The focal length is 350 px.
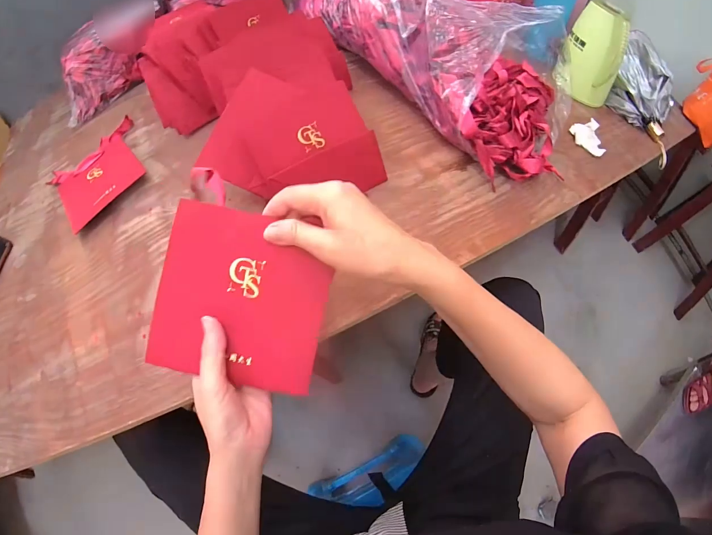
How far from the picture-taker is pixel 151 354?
0.241 metres

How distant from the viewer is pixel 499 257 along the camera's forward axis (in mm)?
1040

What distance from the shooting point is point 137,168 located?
421mm

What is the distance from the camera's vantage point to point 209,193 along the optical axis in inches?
10.77

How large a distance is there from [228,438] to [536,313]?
42.5 cm

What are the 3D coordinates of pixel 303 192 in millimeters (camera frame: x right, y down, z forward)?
(-39, -57, 259)

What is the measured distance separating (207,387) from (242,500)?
10.9cm

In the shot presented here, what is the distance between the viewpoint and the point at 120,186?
0.406m

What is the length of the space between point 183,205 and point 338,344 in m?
0.624

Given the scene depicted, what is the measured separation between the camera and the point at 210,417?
231 mm

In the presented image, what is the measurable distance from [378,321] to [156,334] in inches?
24.96

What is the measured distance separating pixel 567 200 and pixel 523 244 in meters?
0.645

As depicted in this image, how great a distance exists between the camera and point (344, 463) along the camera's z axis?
2.445ft

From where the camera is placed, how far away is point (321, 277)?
0.963 feet

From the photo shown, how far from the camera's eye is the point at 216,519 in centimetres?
22.8

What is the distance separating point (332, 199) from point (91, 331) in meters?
0.328

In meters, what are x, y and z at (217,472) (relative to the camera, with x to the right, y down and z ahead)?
(-0.111, 0.166, 0.234)

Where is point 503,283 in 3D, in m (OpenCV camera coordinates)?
(0.208, 0.021, 0.465)
